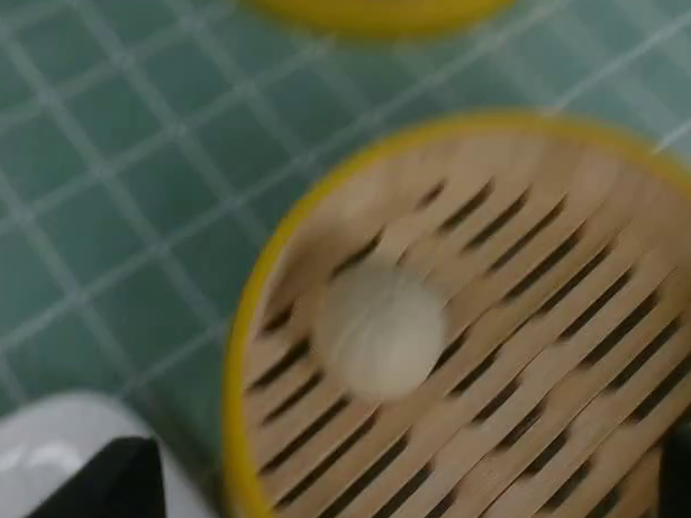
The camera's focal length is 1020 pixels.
What is the distance between the camera and the spot at (612, 152)? A rough figure will do. Tell me briefly.
Answer:
Somewhere near 17 in.
From the camera's point of view, is the spot at (661, 319) more than 31 in away? (Y/N)
Answer:
N
how far is it the spot at (492, 479) to the spot at (612, 152)
A rough figure will do. Tell me briefly.
Answer:
That's roughly 6 in.
How far away from the viewer does the spot at (492, 479) sit? A rough figure will do. Tell me briefly.
Answer:
Maybe 16 in.
